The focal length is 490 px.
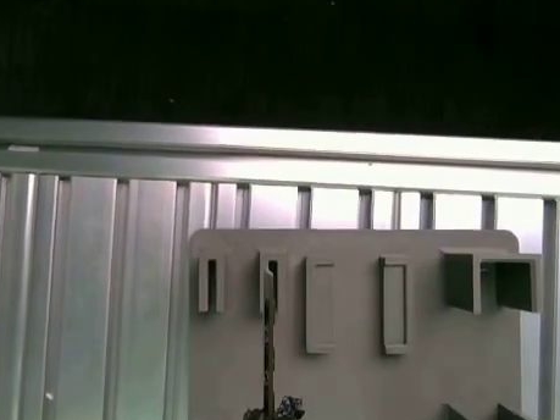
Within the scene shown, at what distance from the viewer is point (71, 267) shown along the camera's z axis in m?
0.304

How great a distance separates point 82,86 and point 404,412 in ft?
3.336

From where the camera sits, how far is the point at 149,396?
0.300 metres

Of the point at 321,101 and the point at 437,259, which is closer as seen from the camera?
the point at 437,259

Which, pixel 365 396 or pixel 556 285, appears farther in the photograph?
pixel 556 285

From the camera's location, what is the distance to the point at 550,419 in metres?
0.315

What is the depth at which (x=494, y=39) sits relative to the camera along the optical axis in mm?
1144

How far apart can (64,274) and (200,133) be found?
0.128m

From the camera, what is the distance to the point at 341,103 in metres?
1.105

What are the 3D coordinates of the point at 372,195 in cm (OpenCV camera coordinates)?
(5.9, -0.9, 32.0)

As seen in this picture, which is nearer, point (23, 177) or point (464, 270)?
point (464, 270)

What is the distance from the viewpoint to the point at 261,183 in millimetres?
317

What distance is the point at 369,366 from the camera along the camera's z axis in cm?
30.4

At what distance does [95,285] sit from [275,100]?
85.1 centimetres

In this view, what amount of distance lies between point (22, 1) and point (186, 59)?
1.340 ft

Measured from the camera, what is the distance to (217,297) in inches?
11.02

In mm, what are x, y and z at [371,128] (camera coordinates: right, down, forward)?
(202, -181, 1110)

